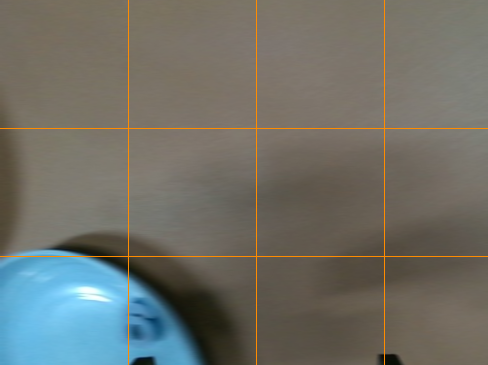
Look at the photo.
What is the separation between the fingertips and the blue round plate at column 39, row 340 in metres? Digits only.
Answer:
0.202
